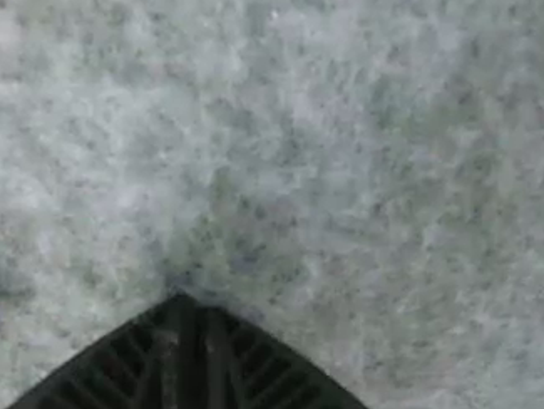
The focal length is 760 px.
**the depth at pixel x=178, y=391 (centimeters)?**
11.3 centimeters

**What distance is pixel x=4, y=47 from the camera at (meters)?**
0.111 meters

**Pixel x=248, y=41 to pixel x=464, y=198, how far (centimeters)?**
4.3 centimeters

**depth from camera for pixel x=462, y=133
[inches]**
4.8 inches

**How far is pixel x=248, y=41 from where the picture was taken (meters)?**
0.114 meters

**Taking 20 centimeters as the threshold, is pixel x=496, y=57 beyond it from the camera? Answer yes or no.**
no

